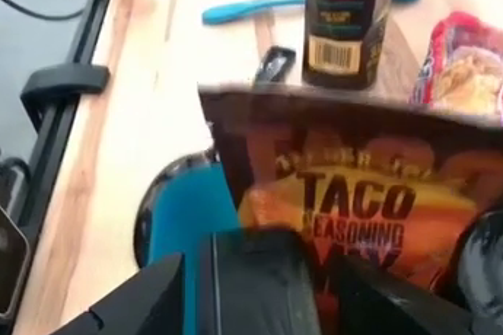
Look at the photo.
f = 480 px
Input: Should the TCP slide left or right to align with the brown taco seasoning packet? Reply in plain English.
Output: Should be right.
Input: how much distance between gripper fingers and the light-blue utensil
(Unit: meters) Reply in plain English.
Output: 0.315 meters, roughly.
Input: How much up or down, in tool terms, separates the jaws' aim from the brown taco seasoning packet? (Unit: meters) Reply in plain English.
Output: You need 0.018 meters up.
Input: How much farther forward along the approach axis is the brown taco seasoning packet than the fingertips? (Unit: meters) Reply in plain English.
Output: Around 0.018 meters forward.
